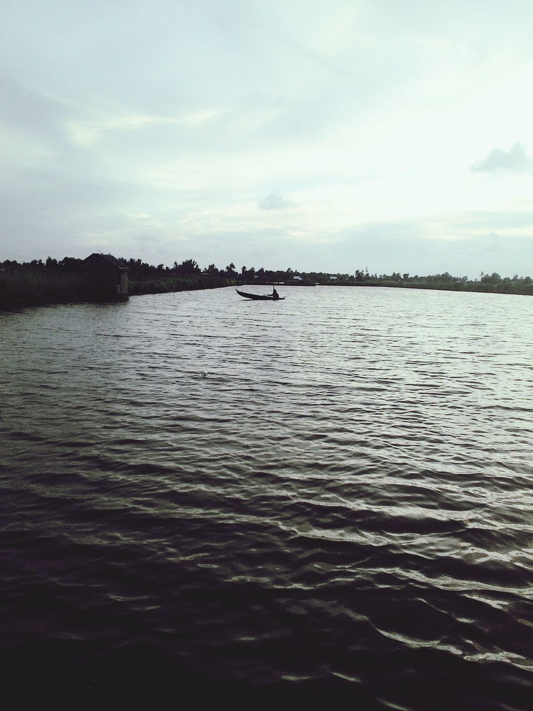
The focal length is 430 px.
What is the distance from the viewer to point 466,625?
4805mm

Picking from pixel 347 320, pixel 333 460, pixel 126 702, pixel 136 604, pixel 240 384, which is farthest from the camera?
pixel 347 320

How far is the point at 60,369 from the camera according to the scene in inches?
693

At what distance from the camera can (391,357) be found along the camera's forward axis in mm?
23547

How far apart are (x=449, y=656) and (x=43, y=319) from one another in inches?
1546

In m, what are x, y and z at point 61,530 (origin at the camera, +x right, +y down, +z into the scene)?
(-2.99, 2.56, 6.33)

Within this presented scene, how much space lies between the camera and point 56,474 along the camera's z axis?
819 cm

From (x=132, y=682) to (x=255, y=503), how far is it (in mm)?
3490

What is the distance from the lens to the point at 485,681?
13.5 feet

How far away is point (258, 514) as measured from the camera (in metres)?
6.93

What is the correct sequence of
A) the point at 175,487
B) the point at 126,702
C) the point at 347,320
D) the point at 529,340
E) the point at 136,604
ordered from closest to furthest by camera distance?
the point at 126,702 < the point at 136,604 < the point at 175,487 < the point at 529,340 < the point at 347,320

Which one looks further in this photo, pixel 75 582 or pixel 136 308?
pixel 136 308

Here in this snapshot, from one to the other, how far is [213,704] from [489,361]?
23.0m

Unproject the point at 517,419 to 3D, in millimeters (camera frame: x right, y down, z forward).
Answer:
(7259, 1853, 12500)

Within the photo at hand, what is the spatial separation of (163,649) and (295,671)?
1.33 m

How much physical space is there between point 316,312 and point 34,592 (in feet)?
189

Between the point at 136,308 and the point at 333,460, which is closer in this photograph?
the point at 333,460

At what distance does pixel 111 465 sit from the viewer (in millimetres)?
8648

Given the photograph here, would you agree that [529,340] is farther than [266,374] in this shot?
Yes

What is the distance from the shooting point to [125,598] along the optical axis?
502 centimetres

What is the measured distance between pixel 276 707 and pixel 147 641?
1472mm

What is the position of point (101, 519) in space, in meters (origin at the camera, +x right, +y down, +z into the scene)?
(-2.55, 2.53, 6.67)

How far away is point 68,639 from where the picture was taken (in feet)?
14.6
